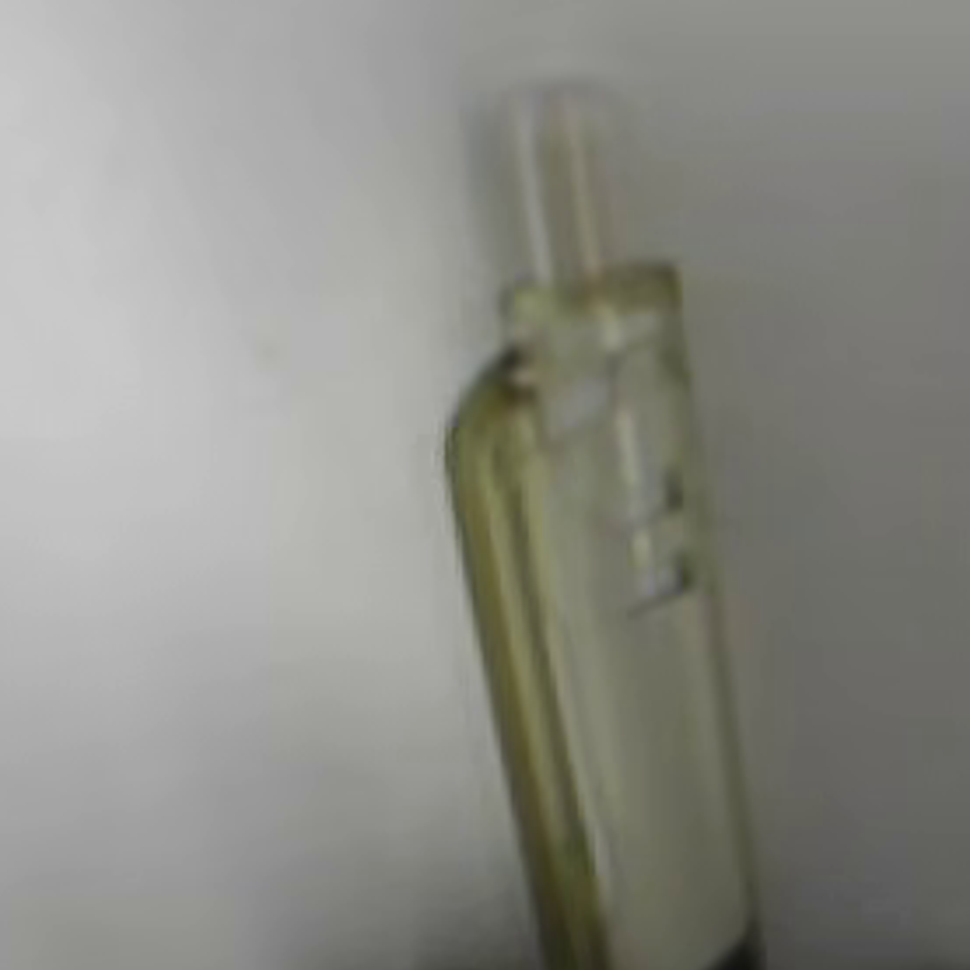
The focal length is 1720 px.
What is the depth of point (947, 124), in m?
0.104
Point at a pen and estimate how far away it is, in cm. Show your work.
Pixel: (632, 919)
Opposite edges: (512, 810), (745, 779)
Apparent size = √((745 − 512)² + (810 − 779)²) = 235 px
True size ≈ 1.5 cm
Distance from the camera = focal length × true size ÷ apparent size = 1720 × 1.5 ÷ 235 = 11.0 cm
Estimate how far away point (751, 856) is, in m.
0.117
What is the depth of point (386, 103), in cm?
10.3
